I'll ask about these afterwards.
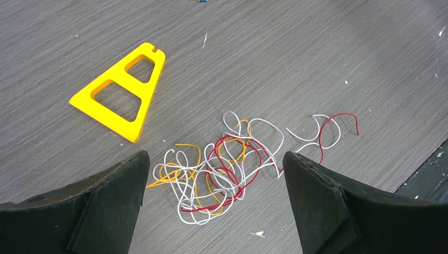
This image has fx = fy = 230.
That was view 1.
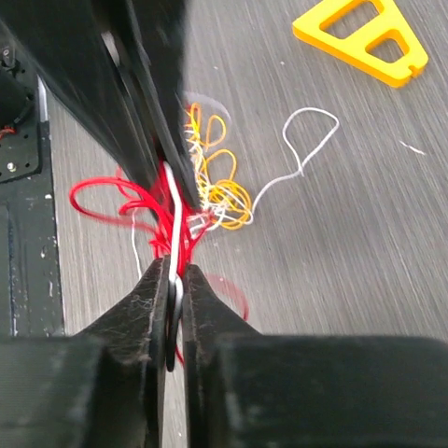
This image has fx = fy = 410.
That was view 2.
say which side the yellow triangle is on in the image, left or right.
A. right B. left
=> A. right
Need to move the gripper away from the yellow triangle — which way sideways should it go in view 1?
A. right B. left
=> A. right
